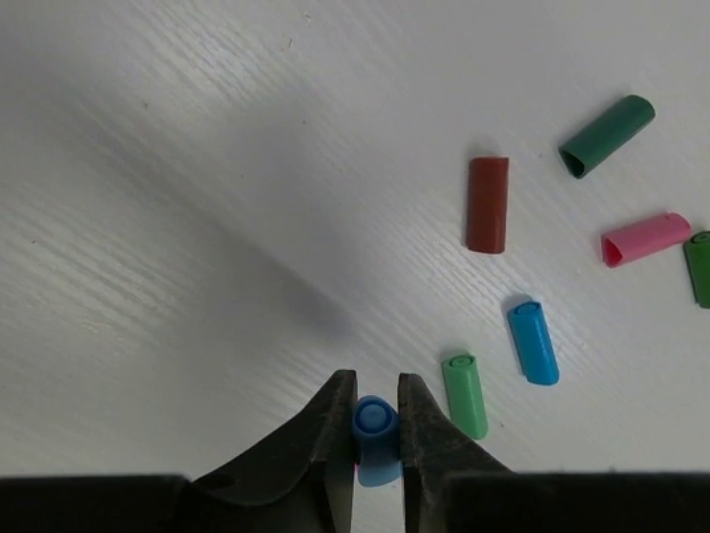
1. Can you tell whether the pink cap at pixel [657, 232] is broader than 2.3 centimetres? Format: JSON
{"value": false}
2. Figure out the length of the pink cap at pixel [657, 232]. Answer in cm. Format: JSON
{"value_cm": 3.2}
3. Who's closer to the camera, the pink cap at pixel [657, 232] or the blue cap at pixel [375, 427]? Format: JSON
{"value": "blue cap"}
